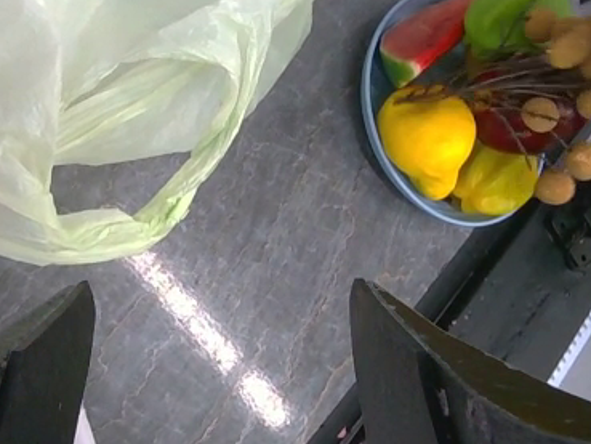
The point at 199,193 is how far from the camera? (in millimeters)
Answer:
427 millimetres
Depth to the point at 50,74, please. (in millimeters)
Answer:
218 millimetres
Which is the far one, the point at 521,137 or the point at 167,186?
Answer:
The point at 521,137
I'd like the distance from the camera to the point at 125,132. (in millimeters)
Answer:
284 millimetres
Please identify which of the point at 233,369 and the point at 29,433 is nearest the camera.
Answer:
The point at 29,433
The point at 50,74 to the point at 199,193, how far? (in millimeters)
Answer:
212 millimetres
